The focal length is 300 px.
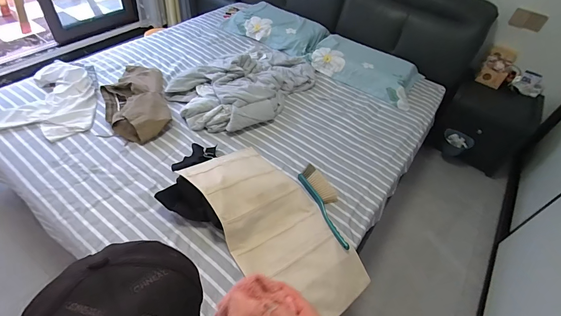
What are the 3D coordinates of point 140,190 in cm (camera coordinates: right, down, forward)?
(-54.0, 12.6, 116.6)

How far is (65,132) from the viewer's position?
129.1 centimetres

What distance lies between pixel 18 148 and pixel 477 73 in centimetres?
274.3

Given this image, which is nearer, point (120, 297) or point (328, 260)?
point (120, 297)

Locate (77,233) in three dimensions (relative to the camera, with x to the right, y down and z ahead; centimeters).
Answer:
(-68.2, 25.5, 102.2)

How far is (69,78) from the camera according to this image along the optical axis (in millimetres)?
1487

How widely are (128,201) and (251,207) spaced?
46.1cm

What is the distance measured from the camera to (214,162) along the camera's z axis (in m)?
1.218

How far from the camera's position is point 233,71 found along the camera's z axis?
5.323 ft

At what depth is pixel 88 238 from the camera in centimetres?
101.2

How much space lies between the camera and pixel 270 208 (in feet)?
3.668

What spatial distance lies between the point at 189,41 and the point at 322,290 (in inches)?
69.66

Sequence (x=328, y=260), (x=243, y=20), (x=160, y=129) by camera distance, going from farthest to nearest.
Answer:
(x=243, y=20)
(x=160, y=129)
(x=328, y=260)

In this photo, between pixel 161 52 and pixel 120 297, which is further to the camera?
pixel 161 52

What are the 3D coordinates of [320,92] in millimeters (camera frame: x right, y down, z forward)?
(241, -395, 1824)

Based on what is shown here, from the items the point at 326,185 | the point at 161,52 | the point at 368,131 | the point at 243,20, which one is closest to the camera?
the point at 326,185

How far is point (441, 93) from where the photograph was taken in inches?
77.21

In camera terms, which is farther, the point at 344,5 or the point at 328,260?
the point at 344,5

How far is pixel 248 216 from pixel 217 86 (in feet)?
2.478

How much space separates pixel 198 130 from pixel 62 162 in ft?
1.801

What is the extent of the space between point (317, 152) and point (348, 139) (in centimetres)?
19.3

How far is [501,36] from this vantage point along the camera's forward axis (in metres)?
2.263

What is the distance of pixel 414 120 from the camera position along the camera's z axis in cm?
163.2
